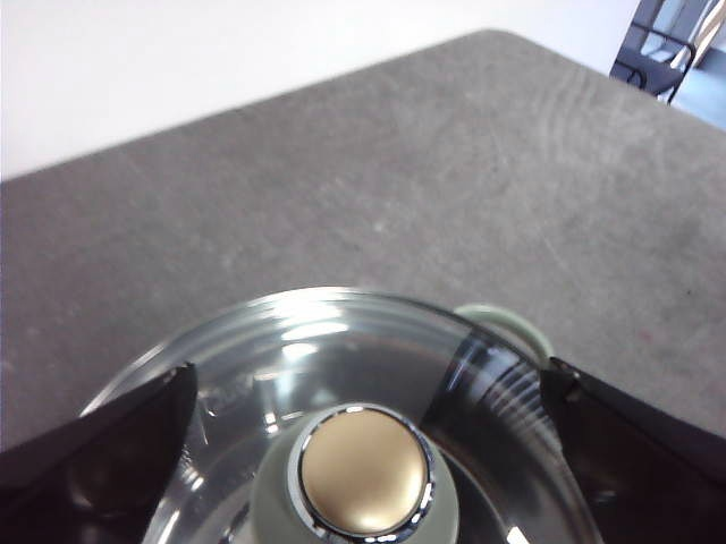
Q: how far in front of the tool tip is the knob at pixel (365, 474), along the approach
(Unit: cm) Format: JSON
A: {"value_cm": 1.4}
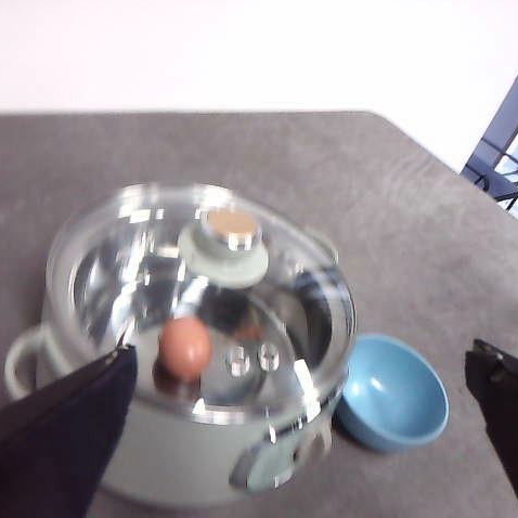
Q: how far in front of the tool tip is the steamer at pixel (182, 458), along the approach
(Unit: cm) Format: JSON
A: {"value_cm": 14.3}
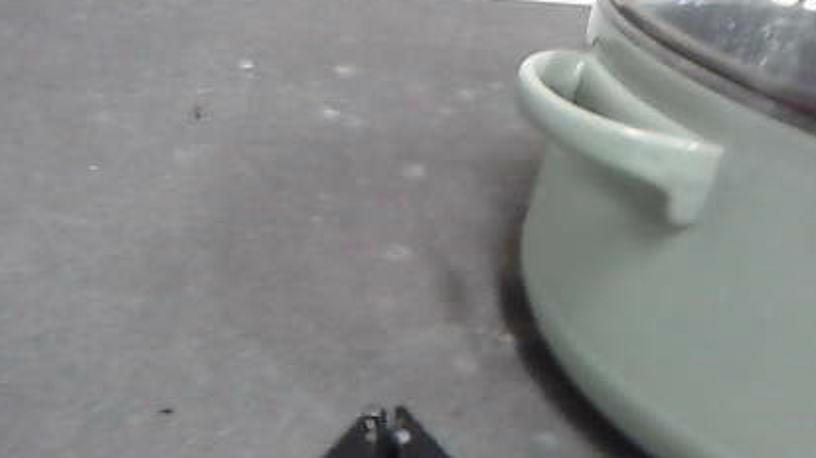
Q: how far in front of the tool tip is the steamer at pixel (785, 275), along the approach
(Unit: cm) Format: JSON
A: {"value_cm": 10.2}
